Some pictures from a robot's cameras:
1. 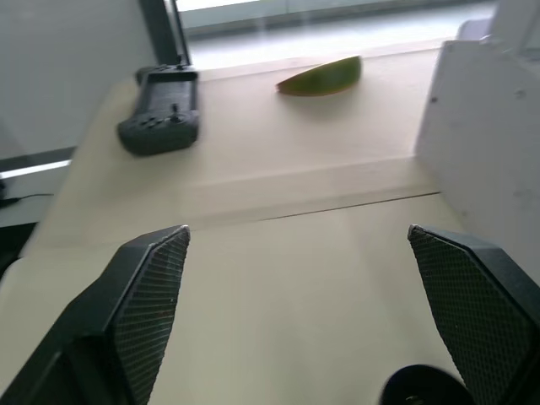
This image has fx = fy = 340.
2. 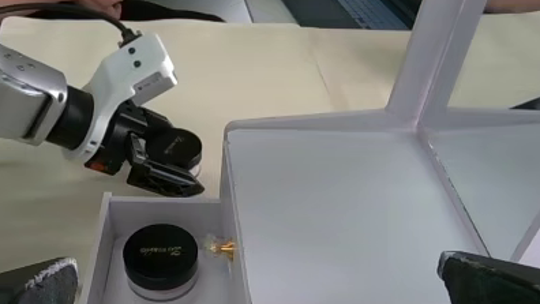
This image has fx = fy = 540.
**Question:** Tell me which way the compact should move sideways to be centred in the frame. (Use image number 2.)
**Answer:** right

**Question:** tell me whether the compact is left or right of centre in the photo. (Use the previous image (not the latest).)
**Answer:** right

